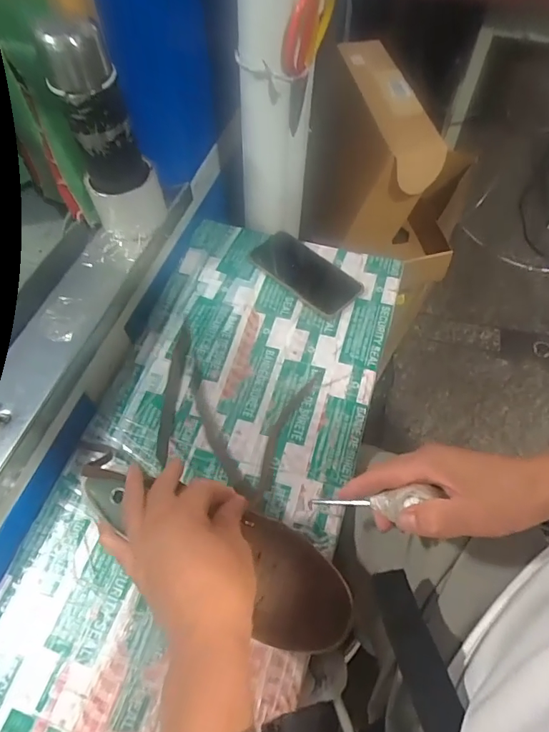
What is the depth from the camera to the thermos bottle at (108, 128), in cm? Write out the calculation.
Opposite edges: (57, 18), (143, 237)
Physical size parallel to the image plane ≈ 26.8 cm
Apparent size = √((143 − 57)² + (237 − 18)²) = 235 px
Focal length ≈ 470 px
Depth = focal length × physical size / apparent size = 470 × 26.8 / 235 = 53.6 cm
